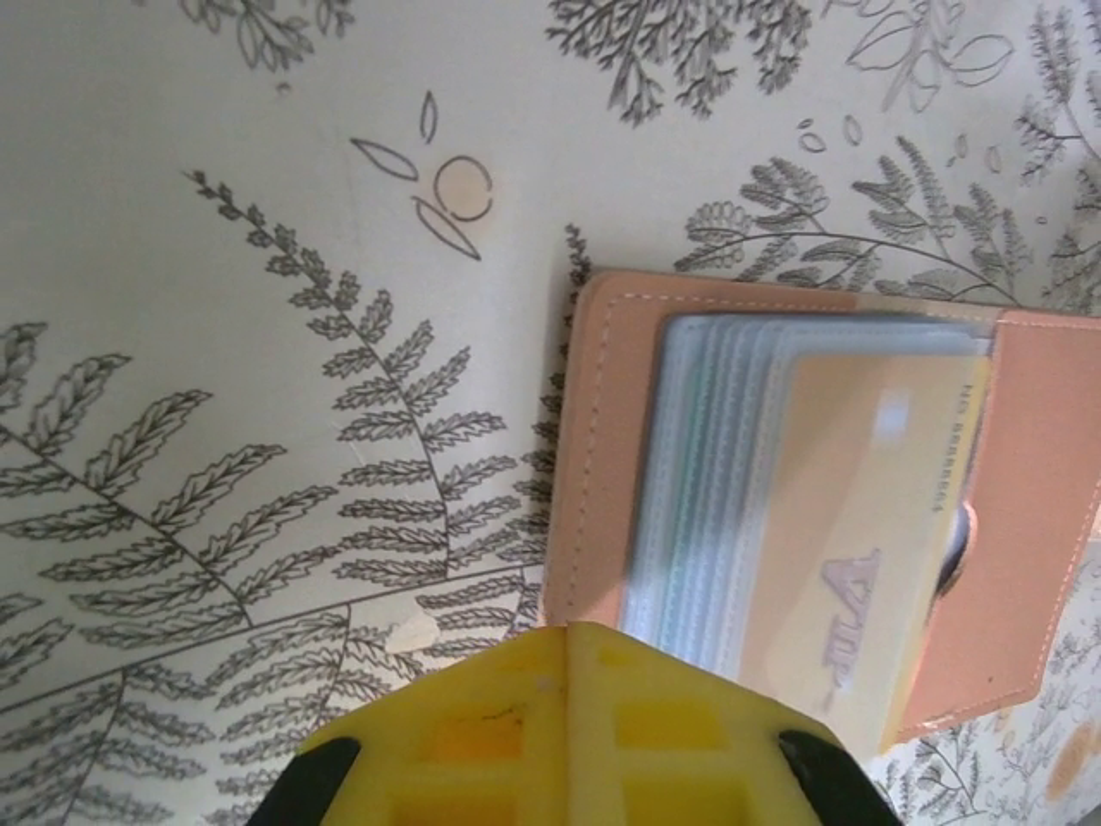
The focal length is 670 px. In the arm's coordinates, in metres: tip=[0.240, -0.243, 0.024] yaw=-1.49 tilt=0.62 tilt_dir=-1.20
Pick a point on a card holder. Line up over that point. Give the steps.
Card holder: at (1034, 489)
Where the gripper would land: (531, 626)
Offset right in the picture ~ 0.144 m
Offset up in the picture ~ -0.010 m, ignoring height (the point only appears above the landing spot because of the viewpoint)
Picture right, in the arm's axes = (cos(yaw), sin(yaw)) = (cos(-1.49), sin(-1.49)) = (0.081, -0.997)
Picture up, in the arm's axes = (-sin(yaw), cos(yaw)) = (0.997, 0.081)
Move = offset right * picture right + offset up * picture up = 0.144 * (0.081, -0.997) + (-0.010) * (0.997, 0.081) = (0.002, -0.144) m
Target = tip + move = (0.240, -0.243) + (0.002, -0.144) = (0.242, -0.387) m
Distance to move = sqrt(0.002**2 + (-0.144)**2) = 0.144 m
Lined up before the move (within 0.02 m)? 0.144 >= 0.02, so no
